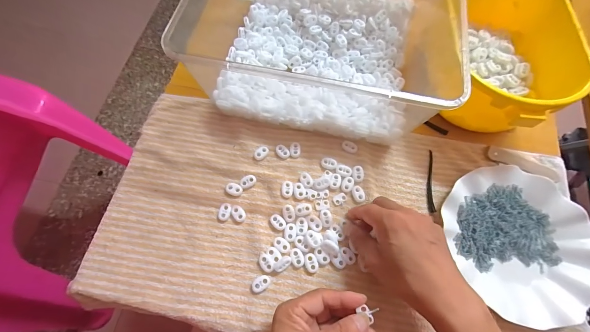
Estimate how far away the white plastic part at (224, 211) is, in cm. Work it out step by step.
Opposite edges: (224, 203), (224, 221)
Real span ≈ 2.4 cm
Apparent span = 221 − 203 = 18 px
Focal length ≈ 260 px
Distance = focal length × real span / apparent span = 260 × 2.4 / 18 = 34.7 cm
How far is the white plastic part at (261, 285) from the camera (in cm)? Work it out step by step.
Opposite edges: (252, 292), (268, 276)
Real span ≈ 2.7 cm
Apparent span = √((268 − 252)² + (292 − 276)²) = 23 px
Distance = focal length × real span / apparent span = 260 × 2.7 / 23 = 30.5 cm
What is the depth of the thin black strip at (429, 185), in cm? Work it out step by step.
Opposite edges: (428, 150), (432, 213)
Real span ≈ 8.8 cm
Apparent span = √((432 − 428)² + (213 − 150)²) = 63 px
Distance = focal length × real span / apparent span = 260 × 8.8 / 63 = 36.3 cm
